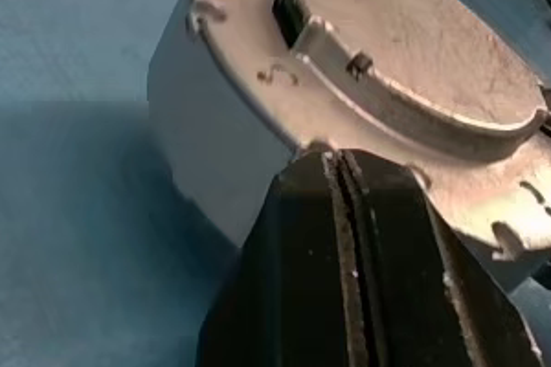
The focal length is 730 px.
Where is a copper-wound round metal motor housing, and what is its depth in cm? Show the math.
Location: (305, 43)
Opposite edges: (149, 76), (543, 104)
Size in the image = sqrt((543 - 149)**2 + (104 - 76)**2) = 395 px
Physical size ~ 7.4 cm
Distance = focal length * physical size / size in the image = 730 * 7.4 / 395 = 13.7 cm
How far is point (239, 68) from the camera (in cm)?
11.6
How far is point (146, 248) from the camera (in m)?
0.16
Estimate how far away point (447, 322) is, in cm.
6.4
